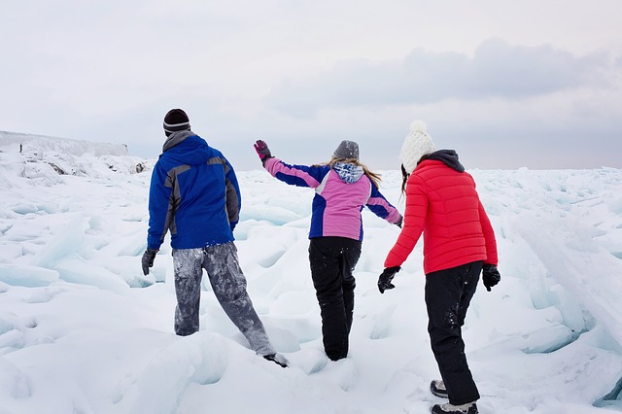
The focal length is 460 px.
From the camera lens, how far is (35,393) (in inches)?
74.1

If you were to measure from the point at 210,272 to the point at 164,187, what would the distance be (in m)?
0.59

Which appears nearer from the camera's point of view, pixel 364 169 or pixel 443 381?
pixel 443 381

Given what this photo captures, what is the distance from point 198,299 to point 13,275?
7.75 ft

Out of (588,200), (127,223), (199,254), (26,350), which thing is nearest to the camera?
(26,350)

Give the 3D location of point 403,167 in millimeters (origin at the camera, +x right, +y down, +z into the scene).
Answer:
(556, -236, 2771)

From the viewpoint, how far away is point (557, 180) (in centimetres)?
2025

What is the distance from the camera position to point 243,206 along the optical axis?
8.60 m

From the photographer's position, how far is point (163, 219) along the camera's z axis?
107 inches

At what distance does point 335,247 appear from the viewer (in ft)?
9.97

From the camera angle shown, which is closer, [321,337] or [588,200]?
[321,337]

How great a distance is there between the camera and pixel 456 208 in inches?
96.6

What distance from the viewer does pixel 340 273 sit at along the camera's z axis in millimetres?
3111

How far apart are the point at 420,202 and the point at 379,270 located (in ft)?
10.5

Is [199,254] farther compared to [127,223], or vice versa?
[127,223]

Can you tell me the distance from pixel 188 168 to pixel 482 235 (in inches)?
68.0

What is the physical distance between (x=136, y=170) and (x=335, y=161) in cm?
2093

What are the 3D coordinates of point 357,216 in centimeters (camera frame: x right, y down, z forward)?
(31, 6, 312)

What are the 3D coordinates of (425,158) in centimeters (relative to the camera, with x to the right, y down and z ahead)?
(64, -27, 259)

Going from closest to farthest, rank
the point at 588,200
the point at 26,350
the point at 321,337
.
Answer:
1. the point at 26,350
2. the point at 321,337
3. the point at 588,200

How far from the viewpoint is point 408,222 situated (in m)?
2.45

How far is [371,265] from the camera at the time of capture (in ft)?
18.5

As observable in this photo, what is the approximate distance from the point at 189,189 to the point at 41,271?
2.44 meters
